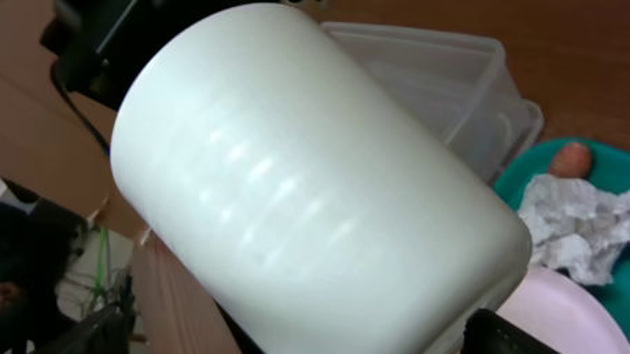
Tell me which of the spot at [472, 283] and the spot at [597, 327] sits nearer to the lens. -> The spot at [472, 283].
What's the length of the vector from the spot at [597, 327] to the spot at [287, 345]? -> 29.5 cm.
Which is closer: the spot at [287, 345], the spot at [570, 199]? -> The spot at [287, 345].
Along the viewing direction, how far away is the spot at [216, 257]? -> 9.1 cm.
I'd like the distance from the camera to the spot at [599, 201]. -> 32.1 cm.
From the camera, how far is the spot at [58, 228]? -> 269.5 cm.
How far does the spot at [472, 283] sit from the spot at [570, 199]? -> 29.8 cm.
